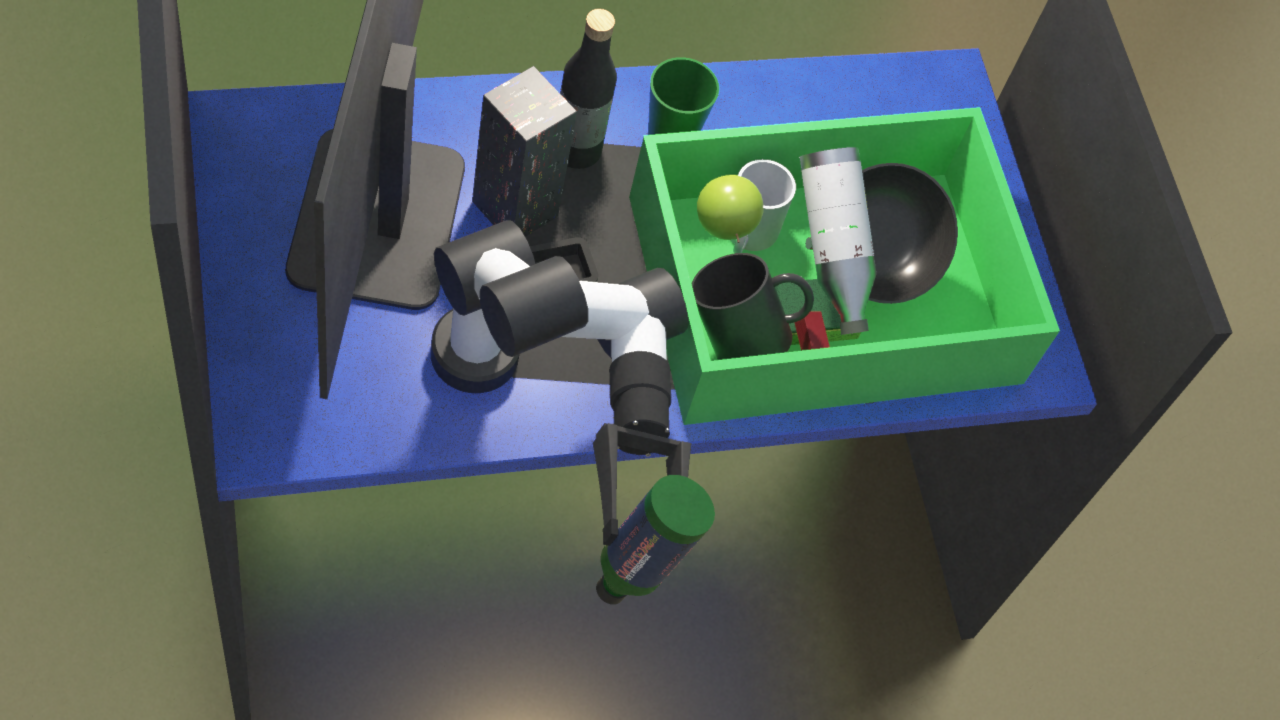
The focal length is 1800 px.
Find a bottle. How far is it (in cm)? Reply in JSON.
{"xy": [590, 89], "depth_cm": 197.7}
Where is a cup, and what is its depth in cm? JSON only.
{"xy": [681, 94], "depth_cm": 211.5}
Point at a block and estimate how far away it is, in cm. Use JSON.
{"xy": [812, 332], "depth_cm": 196.3}
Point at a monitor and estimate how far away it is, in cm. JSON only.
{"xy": [354, 182], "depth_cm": 170.5}
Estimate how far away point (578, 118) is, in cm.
202.0
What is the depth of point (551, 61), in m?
3.137
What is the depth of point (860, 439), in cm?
285.4
